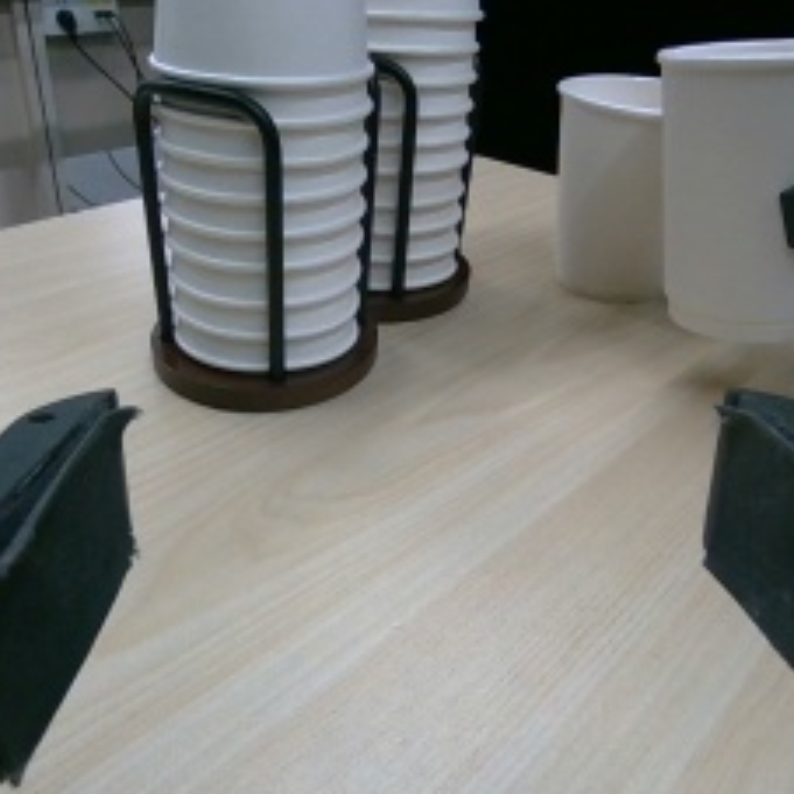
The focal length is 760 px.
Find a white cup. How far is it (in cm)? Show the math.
Pixel: (610, 173)
Opposite edges: (608, 75), (608, 299)
Span in pixels = 299 − 75 = 224 px
Physical span ≈ 11.8 cm
Distance = focal length × physical span ÷ span in pixels = 760 × 11.8 ÷ 224 = 40.0 cm
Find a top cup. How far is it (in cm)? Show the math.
Pixel: (260, 15)
Opposite edges: (155, 20), (365, 20)
Span in pixels = 365 − 155 = 210 px
Physical span ≈ 7.2 cm
Distance = focal length × physical span ÷ span in pixels = 760 × 7.2 ÷ 210 = 26.1 cm
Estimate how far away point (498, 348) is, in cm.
37.0
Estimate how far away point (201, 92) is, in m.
0.252
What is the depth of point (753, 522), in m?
0.089
